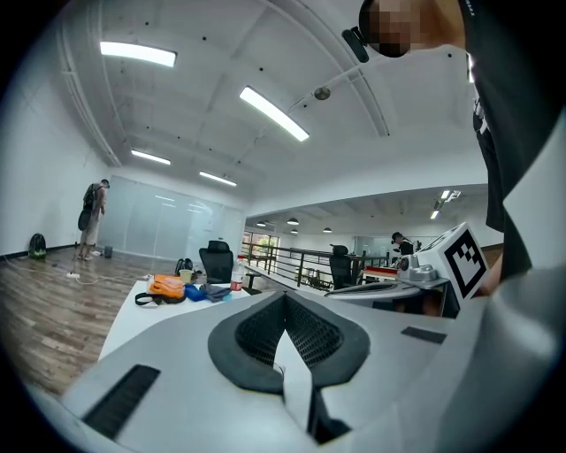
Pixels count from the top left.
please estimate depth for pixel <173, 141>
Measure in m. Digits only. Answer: 3.109
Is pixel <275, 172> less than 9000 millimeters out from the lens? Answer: yes
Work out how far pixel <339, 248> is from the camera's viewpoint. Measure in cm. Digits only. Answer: 183.7
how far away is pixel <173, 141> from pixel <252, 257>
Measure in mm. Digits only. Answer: 5001
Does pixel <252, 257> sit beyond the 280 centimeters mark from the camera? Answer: yes
